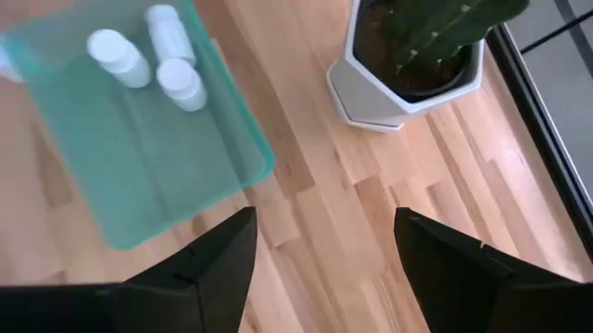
Query: Would the bottle seen at (112, 50) have to move leftward in the picture to reach its centre?
Result: no
Query: If this photo were printed on thin paper, held up to a light and viewed from the back, on which side would the bottle seen at (112, 50) be: right or left?
Result: right
